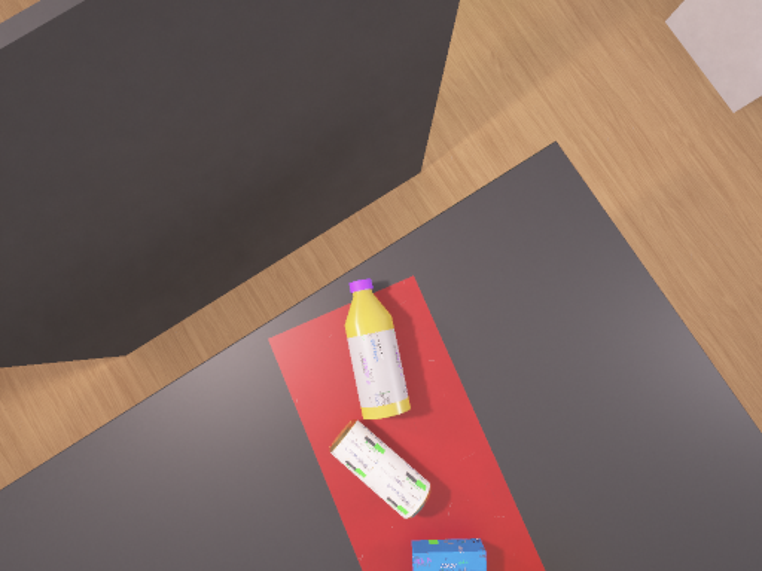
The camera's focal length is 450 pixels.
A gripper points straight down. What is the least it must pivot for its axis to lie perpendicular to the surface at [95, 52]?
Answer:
90 degrees.
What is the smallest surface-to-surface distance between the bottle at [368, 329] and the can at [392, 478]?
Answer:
9 millimetres.
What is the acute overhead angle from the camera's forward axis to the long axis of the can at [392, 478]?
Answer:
45 degrees.
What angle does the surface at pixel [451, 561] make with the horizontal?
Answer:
1 degree.
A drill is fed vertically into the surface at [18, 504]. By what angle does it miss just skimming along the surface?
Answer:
90 degrees.
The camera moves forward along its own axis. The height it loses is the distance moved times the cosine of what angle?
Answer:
6 degrees.
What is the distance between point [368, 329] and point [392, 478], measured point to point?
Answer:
186 millimetres.
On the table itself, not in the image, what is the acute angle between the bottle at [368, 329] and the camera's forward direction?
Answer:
7 degrees.
